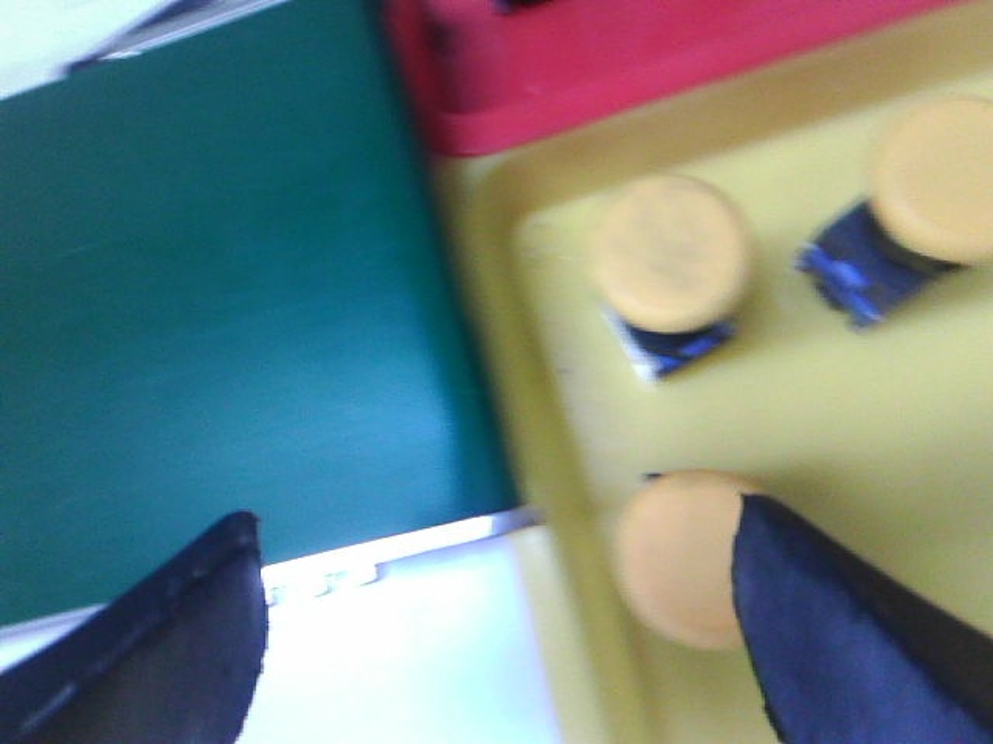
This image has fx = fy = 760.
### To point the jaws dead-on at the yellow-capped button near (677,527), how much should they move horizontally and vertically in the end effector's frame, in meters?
0.037 meters to the right, then 0.023 meters down

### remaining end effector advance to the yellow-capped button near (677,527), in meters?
0.045 meters

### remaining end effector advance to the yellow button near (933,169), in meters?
0.079 meters

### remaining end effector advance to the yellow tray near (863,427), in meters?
0.118 meters

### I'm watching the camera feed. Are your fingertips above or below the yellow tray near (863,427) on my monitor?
below

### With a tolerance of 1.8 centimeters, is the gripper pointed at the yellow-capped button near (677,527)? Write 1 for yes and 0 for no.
0

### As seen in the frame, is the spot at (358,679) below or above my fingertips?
below

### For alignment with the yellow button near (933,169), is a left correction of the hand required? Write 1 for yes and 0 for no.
0

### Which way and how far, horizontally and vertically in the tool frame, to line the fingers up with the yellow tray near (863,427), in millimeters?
111 millimeters to the right, then 34 millimeters down

